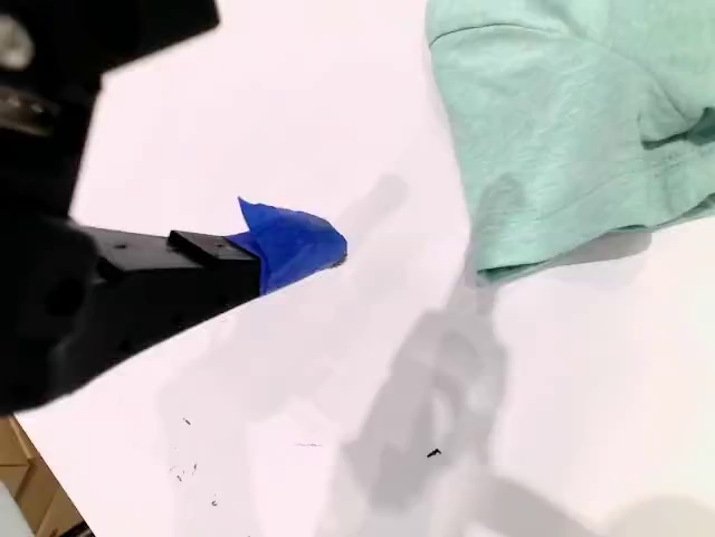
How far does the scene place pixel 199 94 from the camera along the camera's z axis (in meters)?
0.27

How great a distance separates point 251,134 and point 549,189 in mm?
155

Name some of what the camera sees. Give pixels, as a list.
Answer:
- tshirt (570, 123)

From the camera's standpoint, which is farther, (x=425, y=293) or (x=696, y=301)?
(x=425, y=293)

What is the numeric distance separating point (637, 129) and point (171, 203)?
23.5cm

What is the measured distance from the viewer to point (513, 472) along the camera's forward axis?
13.1 cm

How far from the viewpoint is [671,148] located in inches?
4.53

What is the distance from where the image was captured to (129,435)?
26.3cm

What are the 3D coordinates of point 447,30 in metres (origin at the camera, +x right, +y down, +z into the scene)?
(0.020, -0.079, 0.155)

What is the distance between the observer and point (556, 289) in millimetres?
131

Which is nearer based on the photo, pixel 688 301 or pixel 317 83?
pixel 688 301

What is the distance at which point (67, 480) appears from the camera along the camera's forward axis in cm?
30.1

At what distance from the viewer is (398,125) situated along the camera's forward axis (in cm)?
17.4

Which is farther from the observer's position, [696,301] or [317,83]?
[317,83]

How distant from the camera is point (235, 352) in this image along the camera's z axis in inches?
8.54

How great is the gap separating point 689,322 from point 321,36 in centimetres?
18.1

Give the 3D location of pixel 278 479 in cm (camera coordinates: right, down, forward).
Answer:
(-4.1, 9.5, 19.1)
